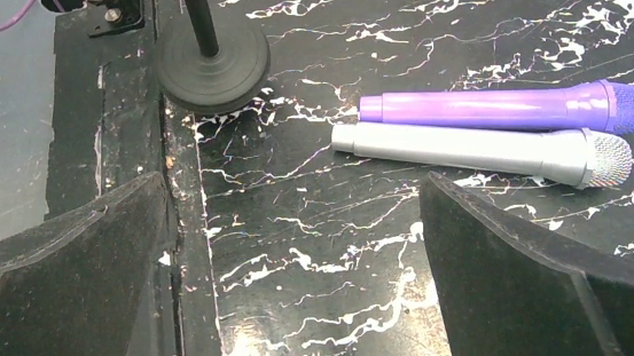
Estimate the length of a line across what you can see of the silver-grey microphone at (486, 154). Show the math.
Real size ≈ 22.2 cm
Endpoints: (345, 151), (631, 159)
Size in the image = √((631 - 345)² + (159 - 151)²) = 286 px
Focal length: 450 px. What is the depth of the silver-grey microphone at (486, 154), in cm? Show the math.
Distance = focal length · real size / size in the image = 450 · 22.2 / 286 = 34.9 cm
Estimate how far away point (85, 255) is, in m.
0.095
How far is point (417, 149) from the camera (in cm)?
38.2
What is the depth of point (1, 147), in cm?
47.4
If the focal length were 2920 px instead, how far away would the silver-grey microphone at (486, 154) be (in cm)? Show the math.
Distance = focal length · real size / size in the image = 2920 · 22.2 / 286 = 226.7 cm
